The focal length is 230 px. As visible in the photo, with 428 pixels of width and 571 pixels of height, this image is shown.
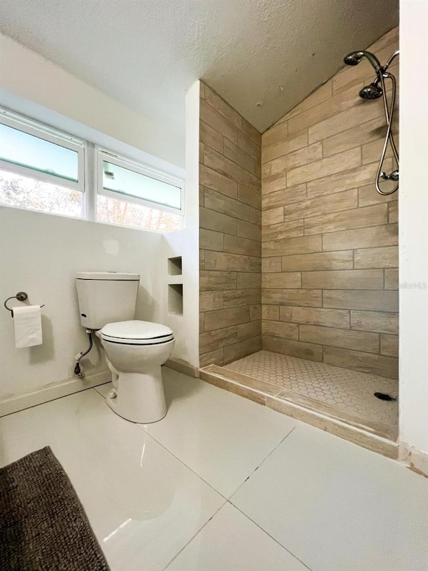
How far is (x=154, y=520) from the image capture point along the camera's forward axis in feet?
2.23

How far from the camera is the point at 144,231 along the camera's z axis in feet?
5.99

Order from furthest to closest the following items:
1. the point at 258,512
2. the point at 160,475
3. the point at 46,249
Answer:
the point at 46,249 → the point at 160,475 → the point at 258,512

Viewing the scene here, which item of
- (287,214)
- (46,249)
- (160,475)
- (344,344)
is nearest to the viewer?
(160,475)

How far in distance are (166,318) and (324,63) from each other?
2.24 m

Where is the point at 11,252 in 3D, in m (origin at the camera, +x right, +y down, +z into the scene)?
(-1.10, -0.18, 1.26)

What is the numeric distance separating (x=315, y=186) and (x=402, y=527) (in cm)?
194

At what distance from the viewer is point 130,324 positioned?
131 cm

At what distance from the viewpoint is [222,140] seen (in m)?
1.82

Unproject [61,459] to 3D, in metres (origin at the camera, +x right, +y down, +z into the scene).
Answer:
(-0.60, 0.68, 0.91)

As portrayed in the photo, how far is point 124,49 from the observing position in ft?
4.64

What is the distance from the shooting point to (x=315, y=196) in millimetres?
1864

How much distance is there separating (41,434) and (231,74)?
242cm

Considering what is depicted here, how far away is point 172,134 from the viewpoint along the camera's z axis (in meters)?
2.08

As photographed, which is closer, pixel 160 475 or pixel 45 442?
pixel 160 475

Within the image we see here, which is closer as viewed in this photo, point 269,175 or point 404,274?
point 404,274

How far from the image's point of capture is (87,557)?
59 cm

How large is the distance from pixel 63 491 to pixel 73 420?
449mm

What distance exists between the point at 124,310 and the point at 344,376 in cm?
155

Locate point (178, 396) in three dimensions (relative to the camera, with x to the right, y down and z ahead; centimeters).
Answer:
(-22, 67, 140)

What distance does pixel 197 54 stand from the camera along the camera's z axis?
1483mm

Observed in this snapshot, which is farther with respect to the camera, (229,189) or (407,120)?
(229,189)

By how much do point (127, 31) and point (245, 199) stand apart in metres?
1.26
